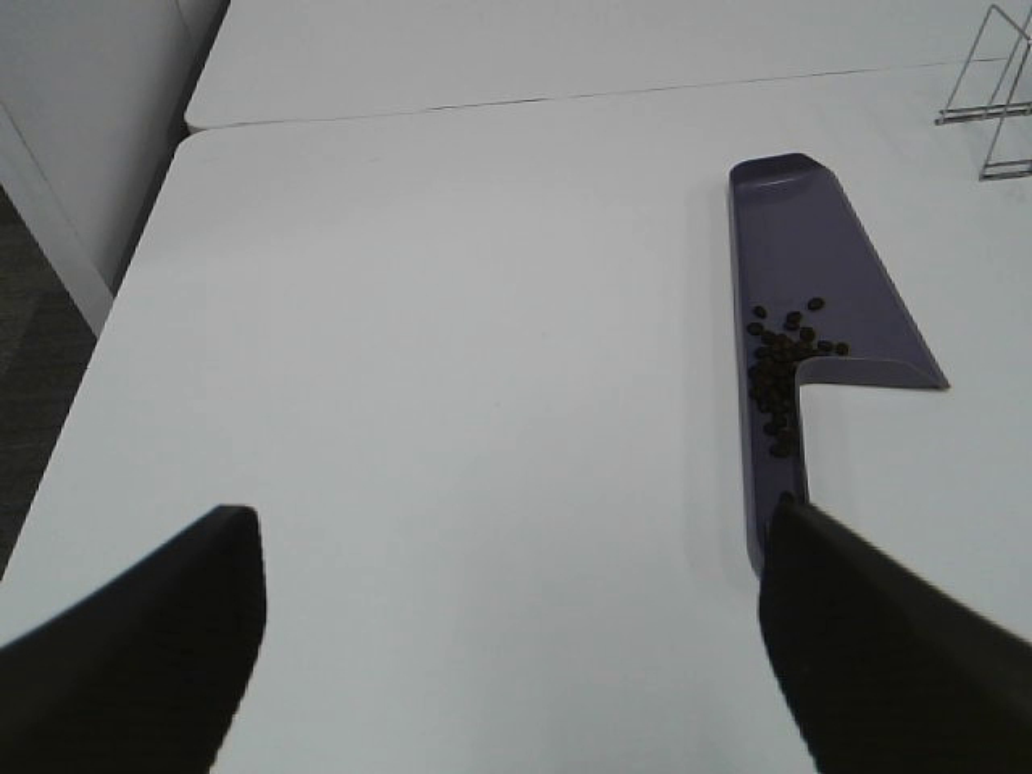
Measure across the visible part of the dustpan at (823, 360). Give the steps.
Real size ≈ 12.0 cm
Edges: (737, 365), (931, 354)
Apparent size = √((931 - 737)² + (365 - 354)²) = 194 px
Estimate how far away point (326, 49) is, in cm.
78.9
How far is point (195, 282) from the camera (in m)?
0.57
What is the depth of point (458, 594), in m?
0.40
